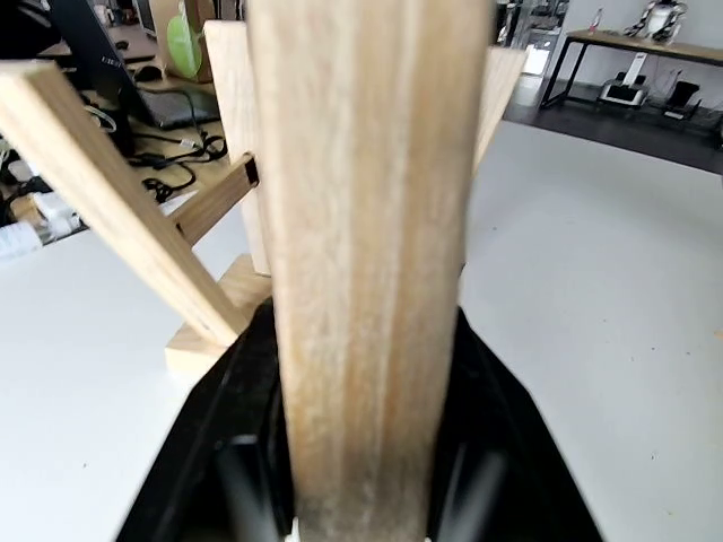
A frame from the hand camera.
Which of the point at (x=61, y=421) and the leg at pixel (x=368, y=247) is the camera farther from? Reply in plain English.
Farther: the point at (x=61, y=421)
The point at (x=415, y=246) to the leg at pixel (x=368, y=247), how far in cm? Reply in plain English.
Around 0.7 cm.
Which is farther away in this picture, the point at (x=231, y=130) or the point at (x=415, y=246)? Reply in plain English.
The point at (x=231, y=130) is the more distant one.
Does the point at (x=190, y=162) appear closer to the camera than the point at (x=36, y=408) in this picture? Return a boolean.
False
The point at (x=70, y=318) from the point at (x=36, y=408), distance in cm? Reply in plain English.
My estimate is 10.0 cm.
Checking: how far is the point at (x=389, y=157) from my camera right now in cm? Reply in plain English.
I'd estimate 4.4 cm.
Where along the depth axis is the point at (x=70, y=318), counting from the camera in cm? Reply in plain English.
34.1 cm from the camera.
